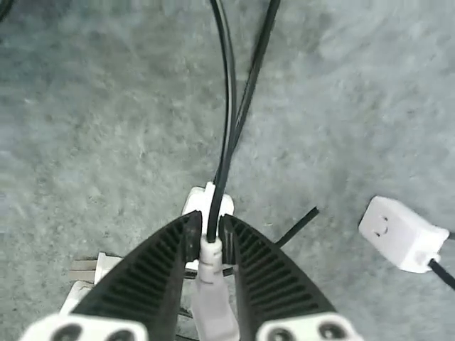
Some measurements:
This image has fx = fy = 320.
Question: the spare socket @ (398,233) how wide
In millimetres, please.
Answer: 34 millimetres

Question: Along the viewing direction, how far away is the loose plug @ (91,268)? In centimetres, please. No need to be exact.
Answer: 21 centimetres

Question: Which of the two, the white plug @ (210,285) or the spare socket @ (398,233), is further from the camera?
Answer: The spare socket

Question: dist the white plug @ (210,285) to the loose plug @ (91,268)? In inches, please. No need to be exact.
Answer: 5 inches

